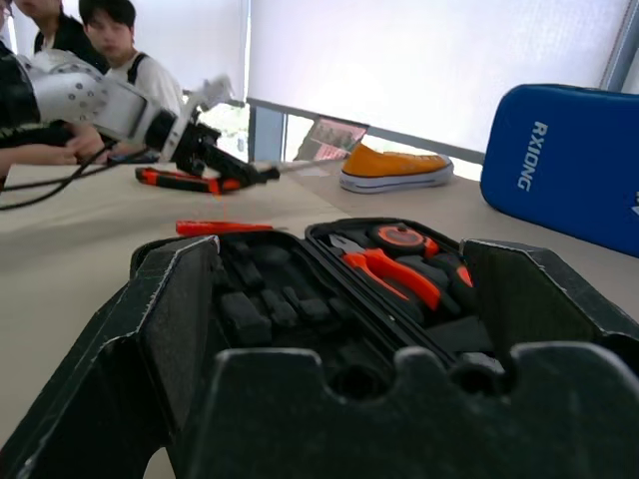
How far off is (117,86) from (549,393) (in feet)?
1.413

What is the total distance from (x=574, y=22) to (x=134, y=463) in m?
0.994

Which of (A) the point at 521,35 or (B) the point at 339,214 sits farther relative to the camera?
(A) the point at 521,35

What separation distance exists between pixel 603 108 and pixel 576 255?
190 millimetres

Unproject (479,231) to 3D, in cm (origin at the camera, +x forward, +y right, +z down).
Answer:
(52.1, 21.2, -0.8)

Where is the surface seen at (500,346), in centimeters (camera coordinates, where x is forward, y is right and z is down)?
(8.5, 3.9, 2.4)

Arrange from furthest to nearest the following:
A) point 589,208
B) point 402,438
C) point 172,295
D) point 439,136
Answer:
point 439,136
point 589,208
point 172,295
point 402,438

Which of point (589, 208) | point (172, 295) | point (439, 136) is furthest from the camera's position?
point (439, 136)

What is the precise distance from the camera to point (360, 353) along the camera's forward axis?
0.234 meters

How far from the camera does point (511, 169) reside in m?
0.578

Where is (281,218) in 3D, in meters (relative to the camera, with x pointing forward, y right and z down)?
(0.486, -0.046, -0.023)

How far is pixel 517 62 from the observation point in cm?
85.7

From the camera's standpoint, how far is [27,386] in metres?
0.213

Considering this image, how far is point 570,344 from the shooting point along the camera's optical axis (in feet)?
0.175

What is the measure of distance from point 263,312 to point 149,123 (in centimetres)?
26.0

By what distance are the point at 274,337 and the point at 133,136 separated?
280 millimetres

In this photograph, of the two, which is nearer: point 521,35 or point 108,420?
point 108,420

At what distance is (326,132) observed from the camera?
46.49 inches

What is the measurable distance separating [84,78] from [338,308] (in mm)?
306

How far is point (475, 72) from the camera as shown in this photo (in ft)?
3.065

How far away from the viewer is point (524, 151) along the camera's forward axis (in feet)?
1.843

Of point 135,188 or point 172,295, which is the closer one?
point 172,295

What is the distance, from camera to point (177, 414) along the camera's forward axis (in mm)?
66
